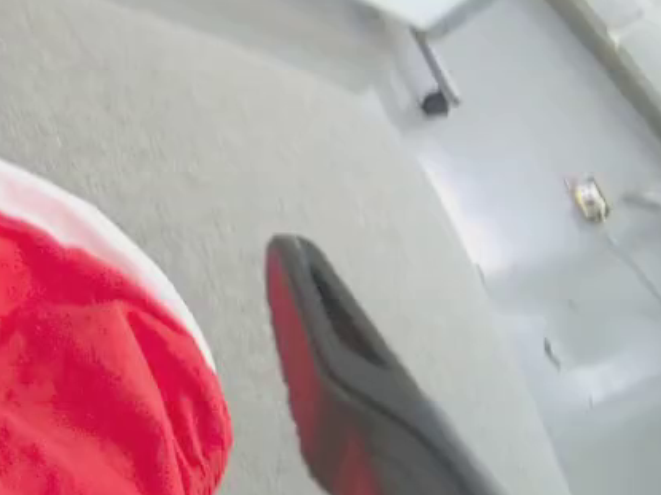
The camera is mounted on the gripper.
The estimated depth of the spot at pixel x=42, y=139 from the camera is 0.304 meters.
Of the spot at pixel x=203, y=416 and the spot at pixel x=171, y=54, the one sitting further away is the spot at pixel x=171, y=54.
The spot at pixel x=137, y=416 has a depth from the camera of 0.227 meters.
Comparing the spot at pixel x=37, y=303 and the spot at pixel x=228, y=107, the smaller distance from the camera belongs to the spot at pixel x=37, y=303.
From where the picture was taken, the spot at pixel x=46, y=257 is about 0.250 meters away.
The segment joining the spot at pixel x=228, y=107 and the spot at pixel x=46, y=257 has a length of 0.221 meters.
